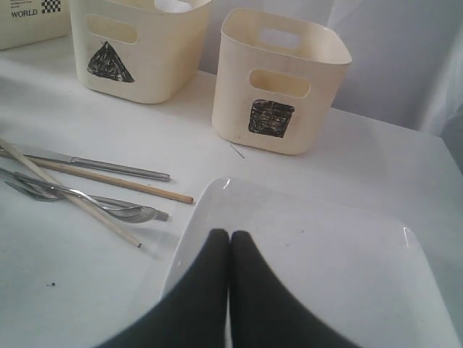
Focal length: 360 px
### Looking down the gripper's axis, how far ahead of the tips is the large white plate located at <325, 261>, in inches?
7.9 inches

### Exercise: find the lateral displacement from the fingertips to the large white plate located at <325, 261>. [inches]
3.9 inches right

### Which way, up or down in its own camera frame, should the end effector shift to point directly at the large white plate located at <325, 261>?
down

